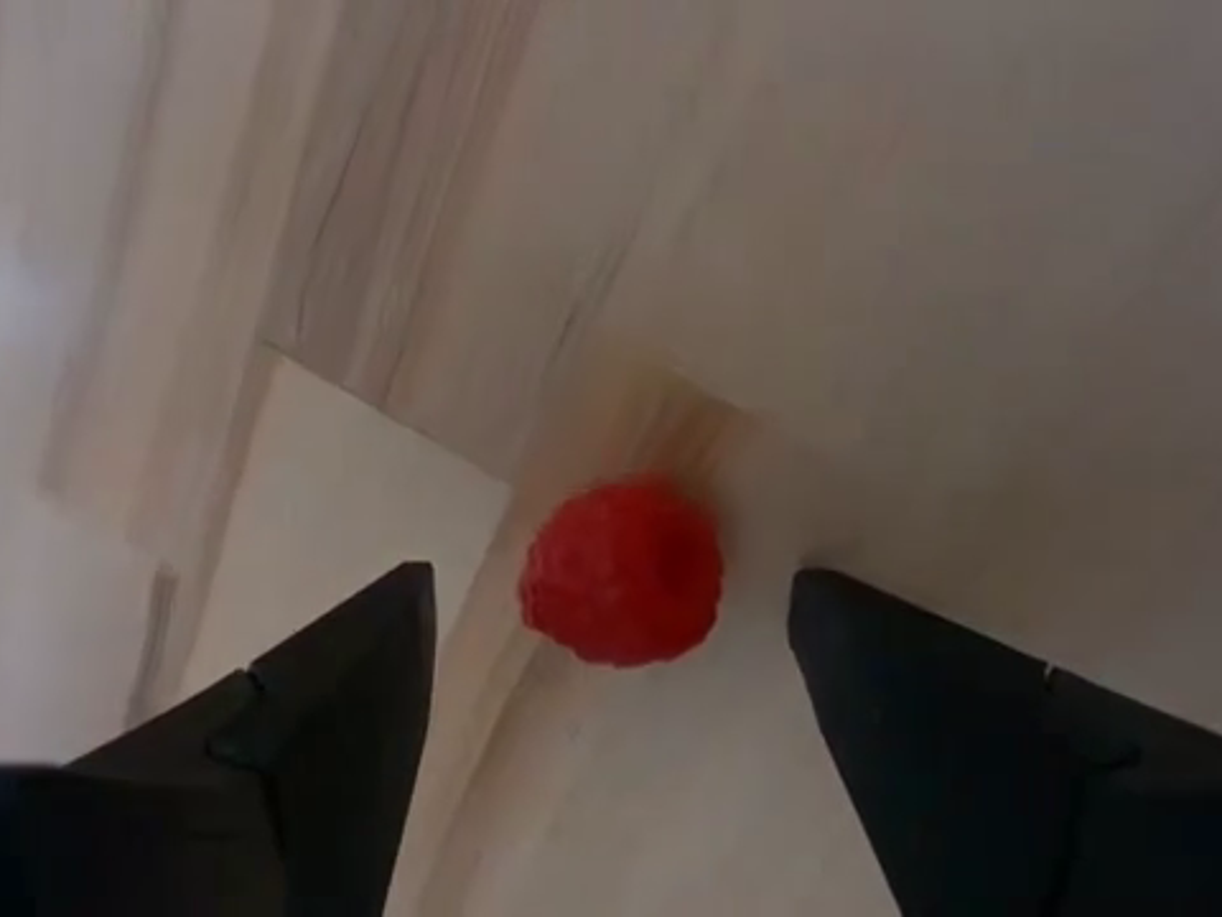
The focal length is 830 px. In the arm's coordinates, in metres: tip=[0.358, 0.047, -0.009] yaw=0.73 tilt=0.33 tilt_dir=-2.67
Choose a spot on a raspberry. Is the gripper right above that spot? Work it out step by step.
Raspberry: at (619, 571)
Where the gripper would land: (622, 610)
Offset right in the image ~ 0.002 m
Offset up in the image ~ 0.010 m
Image right, in the arm's axes = (cos(yaw), sin(yaw)) = (cos(0.73), sin(0.73)) = (0.745, 0.667)
Image up, in the arm's axes = (-sin(yaw), cos(yaw)) = (-0.667, 0.745)
Move = offset right * image right + offset up * image up = 0.002 * (0.745, 0.667) + 0.010 * (-0.667, 0.745) = (-0.005, 0.009) m
Goal = tip + move = (0.358, 0.047) + (-0.005, 0.009) = (0.353, 0.056) m
Length of the move = sqrt((-0.005)**2 + 0.009**2) = 0.010 m
Lined up (within 0.02 m)? 0.010 < 0.02, so yes
